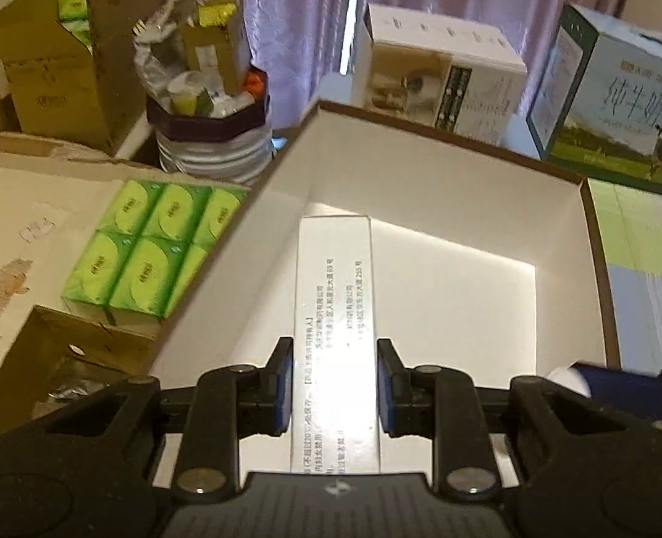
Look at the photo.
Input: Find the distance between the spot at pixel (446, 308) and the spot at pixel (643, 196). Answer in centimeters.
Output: ~39.7 centimeters
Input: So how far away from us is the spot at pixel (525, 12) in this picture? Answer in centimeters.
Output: ~117.8 centimeters
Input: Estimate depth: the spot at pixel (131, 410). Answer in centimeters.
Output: ~8.5 centimeters
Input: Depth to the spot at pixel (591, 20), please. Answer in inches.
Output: ~16.6 inches
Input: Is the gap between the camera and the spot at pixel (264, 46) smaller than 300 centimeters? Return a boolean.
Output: true
